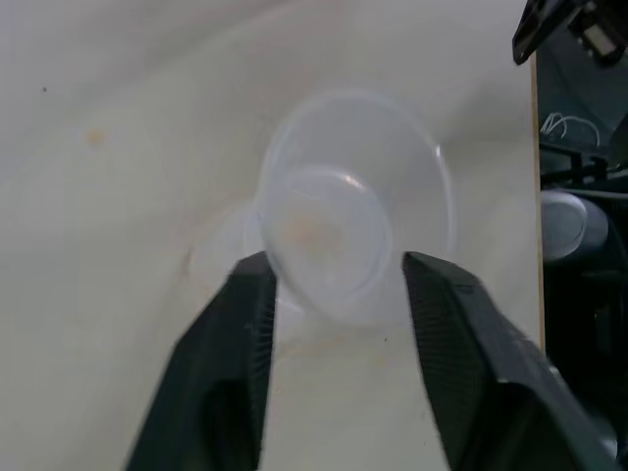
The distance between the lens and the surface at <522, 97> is 31.2 centimeters.
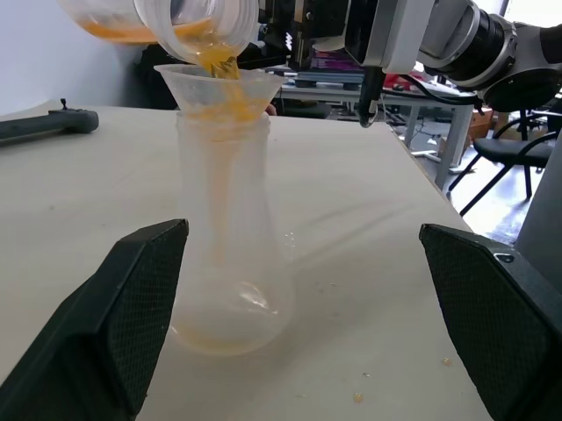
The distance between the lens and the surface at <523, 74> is 28.9 centimeters.
